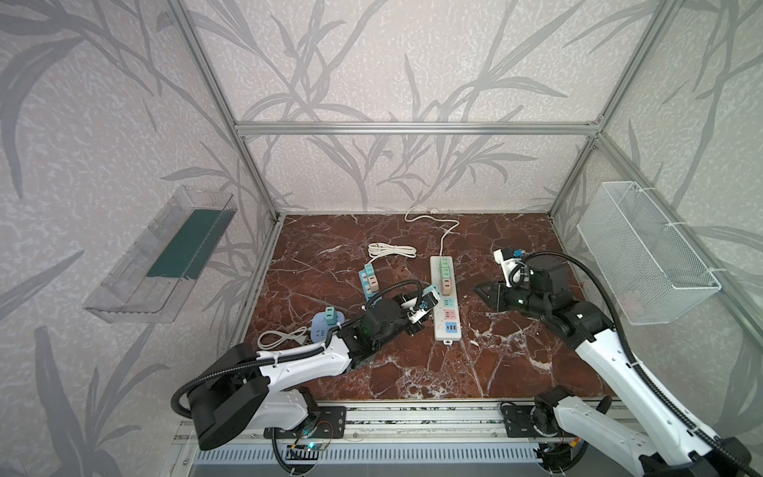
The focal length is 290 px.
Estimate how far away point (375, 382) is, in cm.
82.5
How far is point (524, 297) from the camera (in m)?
0.623
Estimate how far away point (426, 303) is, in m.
0.647
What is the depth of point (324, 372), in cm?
55.8
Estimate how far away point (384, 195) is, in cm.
123.0
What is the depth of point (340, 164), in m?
1.112
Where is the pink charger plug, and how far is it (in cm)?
(373, 281), 95.7 cm
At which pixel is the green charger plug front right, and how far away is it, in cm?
(444, 265), 99.8 cm
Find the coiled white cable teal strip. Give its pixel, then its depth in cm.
(375, 250), 109.2 cm
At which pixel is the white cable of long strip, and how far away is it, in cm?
(458, 223), 118.5 cm
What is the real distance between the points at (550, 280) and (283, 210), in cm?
110.2
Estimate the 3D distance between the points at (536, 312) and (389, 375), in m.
0.456
